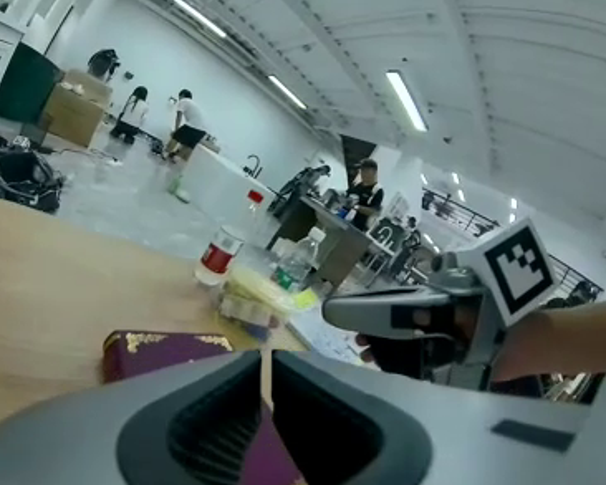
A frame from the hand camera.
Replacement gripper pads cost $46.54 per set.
How far does the spot at (123,229) lie from the point of view of this shot? 124.3 cm
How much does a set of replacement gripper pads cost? A set of replacement gripper pads costs $46.54.
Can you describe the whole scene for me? A wooden table in a large, bright room holds plastic bottles, a dark purple item with gold decoration and some other small things. On the right, an arm reaches in with a handheld device bearing a black-and-white marker. Several people are in the background, near a white wall and a work counter.
Determine whether the spot at (379,32) or the spot at (444,260) is closer to the camera. the spot at (444,260)
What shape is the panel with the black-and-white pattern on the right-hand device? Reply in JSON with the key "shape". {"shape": "square"}
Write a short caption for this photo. A gripper's view across a cluttered wooden table in a busy, white-walled workspace.
